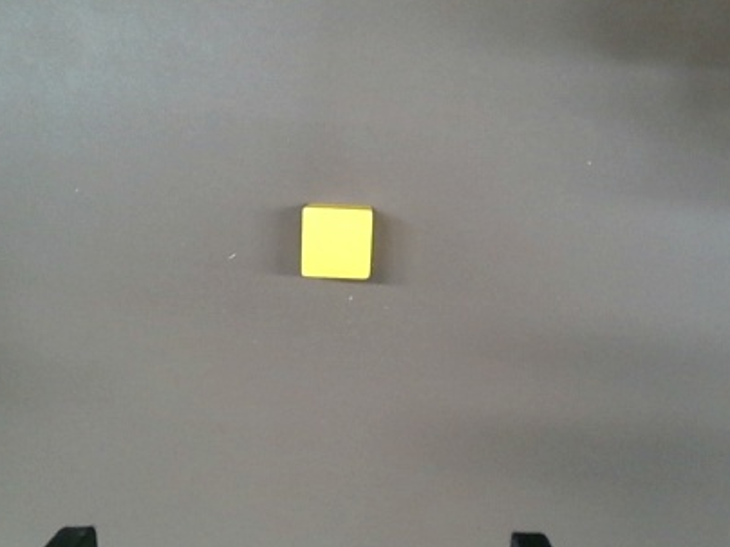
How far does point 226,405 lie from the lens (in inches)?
22.70

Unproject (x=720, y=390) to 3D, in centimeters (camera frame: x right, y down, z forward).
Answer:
(29.0, 9.6, 56.9)

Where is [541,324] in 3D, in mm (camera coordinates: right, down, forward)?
(141, 41, 562)

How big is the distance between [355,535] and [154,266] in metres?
0.284

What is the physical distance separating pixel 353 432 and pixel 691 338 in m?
0.284

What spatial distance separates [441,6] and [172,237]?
27.1cm

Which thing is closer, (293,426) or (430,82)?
(430,82)

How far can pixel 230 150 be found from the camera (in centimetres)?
54.2

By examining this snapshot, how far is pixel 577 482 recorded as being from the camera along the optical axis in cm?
58.4

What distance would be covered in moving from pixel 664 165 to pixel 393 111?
0.212m

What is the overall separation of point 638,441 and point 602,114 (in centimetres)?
26.8

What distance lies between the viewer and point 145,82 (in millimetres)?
534

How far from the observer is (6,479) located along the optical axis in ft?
1.936

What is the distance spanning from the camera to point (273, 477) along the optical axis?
58.7 cm

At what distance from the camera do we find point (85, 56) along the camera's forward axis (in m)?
0.532

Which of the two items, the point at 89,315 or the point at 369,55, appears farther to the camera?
the point at 89,315

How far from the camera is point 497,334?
0.564 meters

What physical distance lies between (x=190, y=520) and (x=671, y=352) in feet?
1.399

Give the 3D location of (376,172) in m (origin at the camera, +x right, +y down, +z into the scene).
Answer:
(0.009, -0.078, 0.544)

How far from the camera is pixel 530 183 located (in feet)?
1.784
